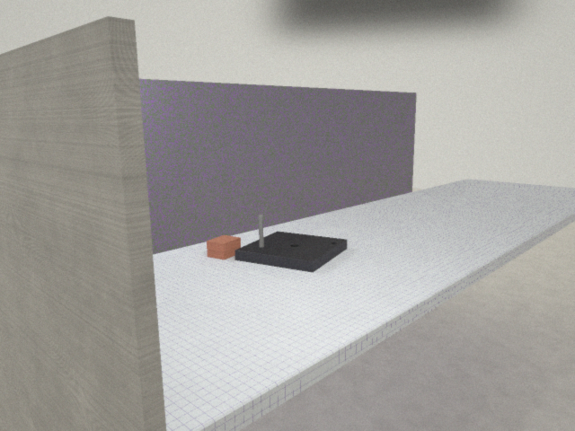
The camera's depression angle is 12 degrees.
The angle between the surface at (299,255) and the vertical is 88 degrees.
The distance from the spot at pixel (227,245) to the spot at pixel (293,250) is 140 mm.
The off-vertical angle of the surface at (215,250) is 0 degrees.
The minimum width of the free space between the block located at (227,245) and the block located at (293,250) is 18 mm.
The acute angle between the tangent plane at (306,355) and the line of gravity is 90 degrees.
